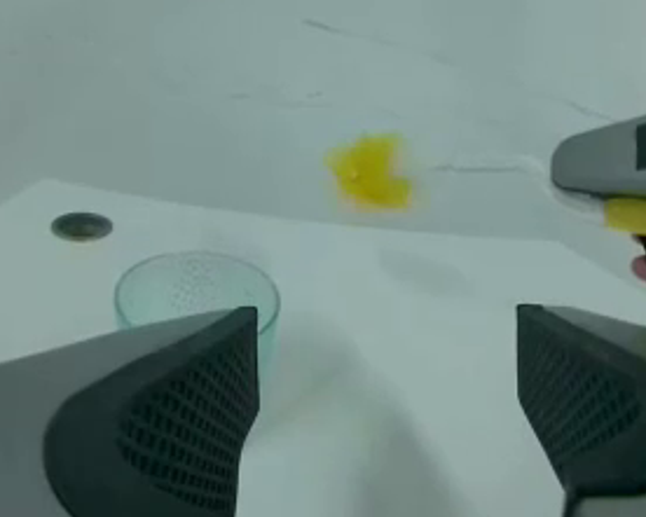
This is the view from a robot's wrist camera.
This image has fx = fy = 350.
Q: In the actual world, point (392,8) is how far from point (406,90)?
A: about 6.6 in
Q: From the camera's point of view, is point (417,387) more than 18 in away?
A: no
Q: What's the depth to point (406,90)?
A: about 24.7 in
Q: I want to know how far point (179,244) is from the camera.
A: about 15.3 in
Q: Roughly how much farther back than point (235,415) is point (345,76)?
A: about 19.9 in
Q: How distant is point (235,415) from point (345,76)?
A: about 25.0 in
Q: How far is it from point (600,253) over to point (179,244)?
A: about 46.5 in
